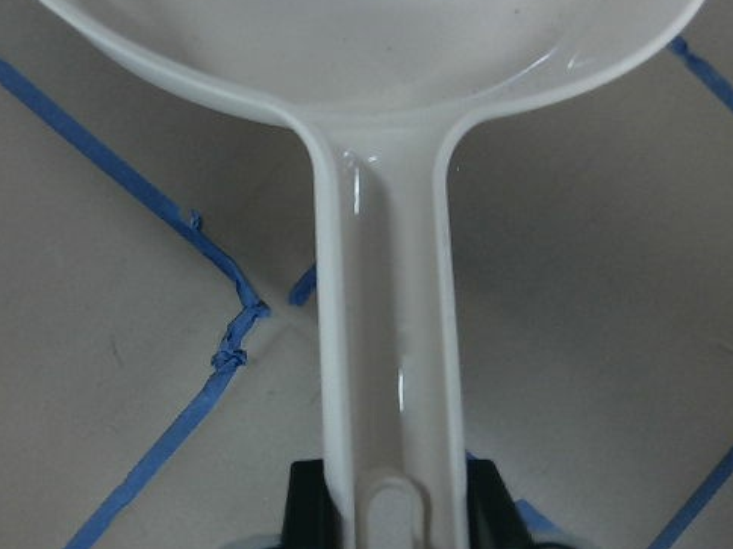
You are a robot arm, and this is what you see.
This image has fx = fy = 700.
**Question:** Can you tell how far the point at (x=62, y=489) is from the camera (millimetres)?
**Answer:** roughly 340 mm

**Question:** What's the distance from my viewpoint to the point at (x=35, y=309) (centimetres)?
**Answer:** roughly 33.4 cm

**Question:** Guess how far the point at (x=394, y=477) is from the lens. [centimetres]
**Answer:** roughly 14.3 cm

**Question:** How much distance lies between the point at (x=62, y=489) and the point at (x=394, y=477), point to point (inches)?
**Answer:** roughly 10.2 in

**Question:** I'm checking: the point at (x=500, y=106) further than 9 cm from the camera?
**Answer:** yes

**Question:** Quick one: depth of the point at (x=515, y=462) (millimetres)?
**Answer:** roughly 374 mm

